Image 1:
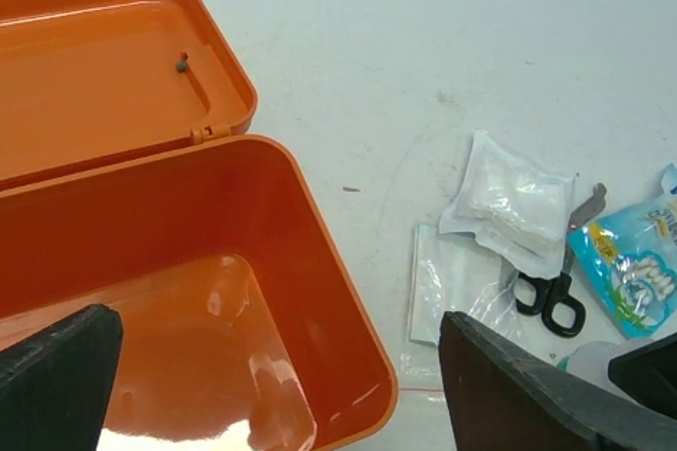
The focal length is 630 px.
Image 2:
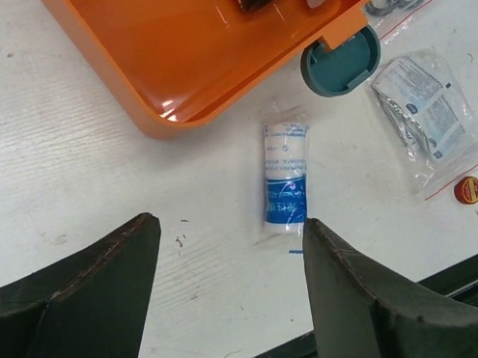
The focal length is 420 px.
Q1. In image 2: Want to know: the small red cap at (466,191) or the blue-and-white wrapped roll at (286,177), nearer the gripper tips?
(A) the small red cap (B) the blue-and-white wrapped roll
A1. B

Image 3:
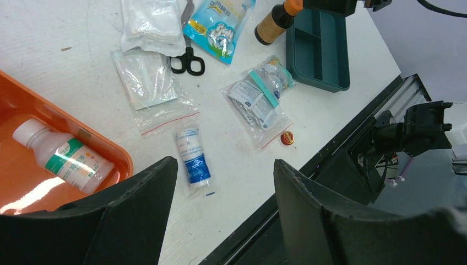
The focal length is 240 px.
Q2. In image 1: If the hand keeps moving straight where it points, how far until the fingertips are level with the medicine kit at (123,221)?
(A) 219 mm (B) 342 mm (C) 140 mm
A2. C

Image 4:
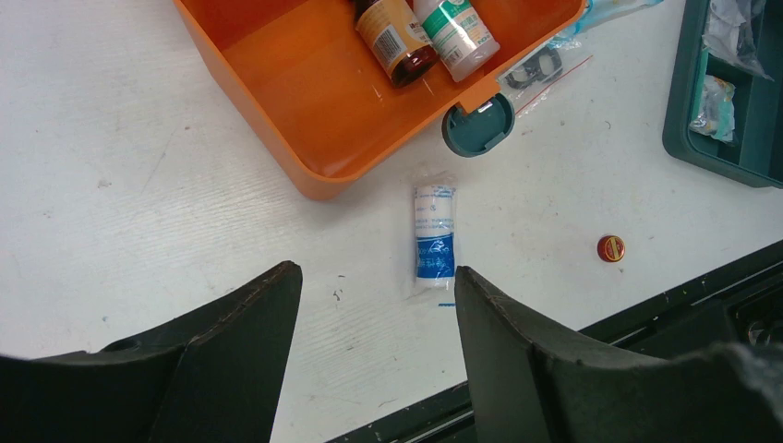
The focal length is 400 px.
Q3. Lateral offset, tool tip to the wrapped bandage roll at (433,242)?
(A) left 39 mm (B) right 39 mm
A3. B

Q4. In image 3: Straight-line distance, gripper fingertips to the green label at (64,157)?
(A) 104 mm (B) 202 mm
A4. B

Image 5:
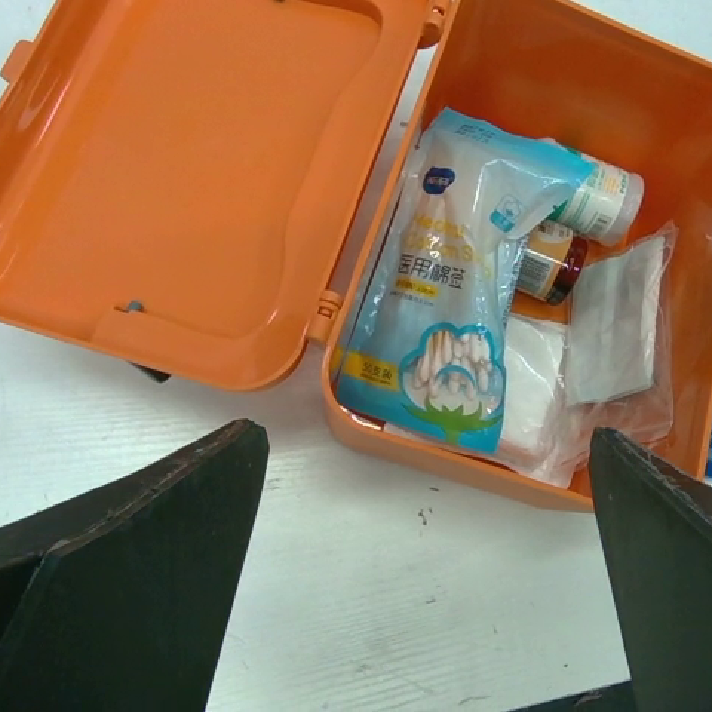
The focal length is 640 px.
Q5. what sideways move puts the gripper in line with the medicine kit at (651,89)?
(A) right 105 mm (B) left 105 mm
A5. A

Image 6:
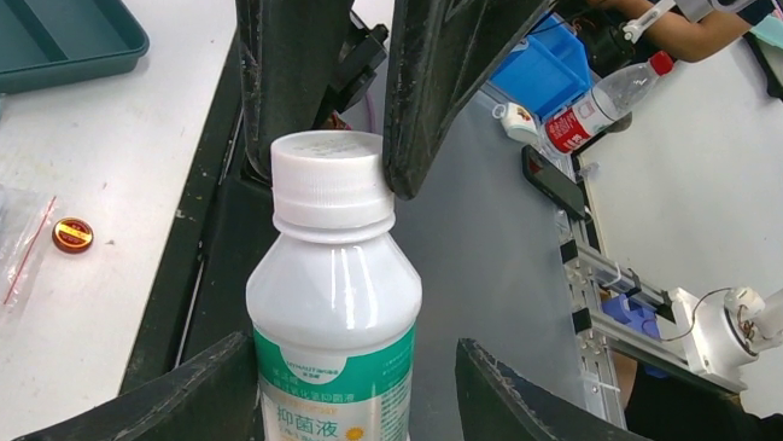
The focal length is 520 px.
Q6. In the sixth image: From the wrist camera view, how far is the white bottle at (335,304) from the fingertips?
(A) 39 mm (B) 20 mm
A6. A

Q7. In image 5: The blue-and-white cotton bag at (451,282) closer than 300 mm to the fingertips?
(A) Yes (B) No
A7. A

